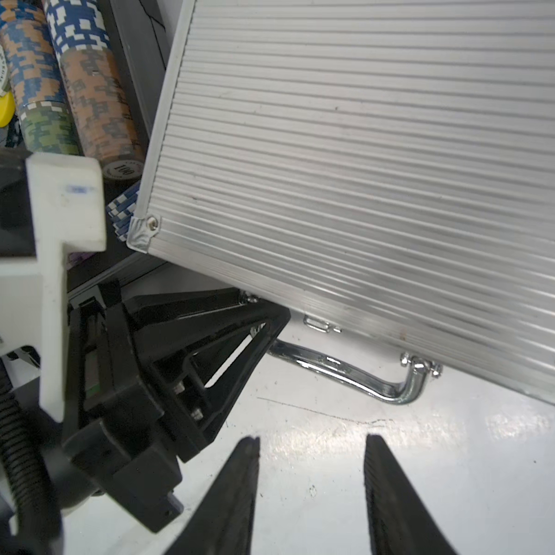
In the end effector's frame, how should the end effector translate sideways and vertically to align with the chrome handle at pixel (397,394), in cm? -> To center the chrome handle at pixel (397,394) on the tool axis, the gripper moves 5.2 cm right and 6.1 cm down.
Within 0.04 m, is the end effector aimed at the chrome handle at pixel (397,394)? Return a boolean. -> false
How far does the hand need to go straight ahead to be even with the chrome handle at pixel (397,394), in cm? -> The chrome handle at pixel (397,394) is 8.1 cm ahead.
